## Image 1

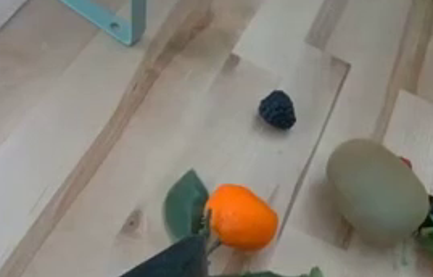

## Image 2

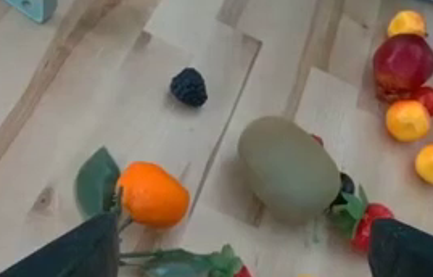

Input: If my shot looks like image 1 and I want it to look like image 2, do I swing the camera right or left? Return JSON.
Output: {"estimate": "right"}
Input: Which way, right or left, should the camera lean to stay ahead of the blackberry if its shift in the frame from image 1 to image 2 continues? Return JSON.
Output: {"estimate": "left"}
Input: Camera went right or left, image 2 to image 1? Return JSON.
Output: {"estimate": "left"}
